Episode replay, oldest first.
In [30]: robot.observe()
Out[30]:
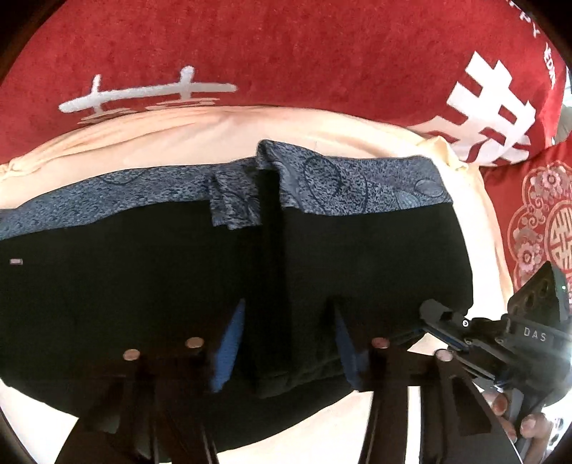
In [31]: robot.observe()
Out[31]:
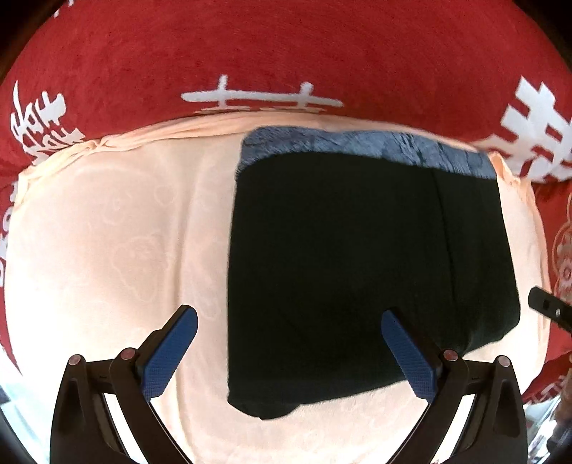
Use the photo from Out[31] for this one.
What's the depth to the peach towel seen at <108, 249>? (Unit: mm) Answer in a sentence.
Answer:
In camera coordinates, the peach towel seen at <108, 249> has a depth of 194 mm.
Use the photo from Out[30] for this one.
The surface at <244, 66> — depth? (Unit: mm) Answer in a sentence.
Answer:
The range from the camera to the surface at <244, 66> is 108 mm.
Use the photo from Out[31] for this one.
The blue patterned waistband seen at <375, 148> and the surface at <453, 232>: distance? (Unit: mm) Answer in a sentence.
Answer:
The blue patterned waistband seen at <375, 148> and the surface at <453, 232> are 90 mm apart.
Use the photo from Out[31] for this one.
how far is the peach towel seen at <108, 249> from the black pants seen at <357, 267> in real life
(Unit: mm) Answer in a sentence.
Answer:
A string stretched from the black pants seen at <357, 267> to the peach towel seen at <108, 249> would measure 259 mm.
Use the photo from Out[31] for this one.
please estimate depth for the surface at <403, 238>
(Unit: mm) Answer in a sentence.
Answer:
The surface at <403, 238> has a depth from the camera of 134 mm.
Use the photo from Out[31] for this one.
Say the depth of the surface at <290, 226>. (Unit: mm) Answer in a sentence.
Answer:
The surface at <290, 226> has a depth from the camera of 135 mm.
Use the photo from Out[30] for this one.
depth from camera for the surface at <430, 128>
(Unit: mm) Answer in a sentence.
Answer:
The z-distance from the camera to the surface at <430, 128> is 198 mm.
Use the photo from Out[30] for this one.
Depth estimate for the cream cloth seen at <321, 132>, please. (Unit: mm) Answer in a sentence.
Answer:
The cream cloth seen at <321, 132> lies at roughly 187 mm from the camera.
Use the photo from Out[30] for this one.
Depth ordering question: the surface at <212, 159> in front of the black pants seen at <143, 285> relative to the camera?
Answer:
no
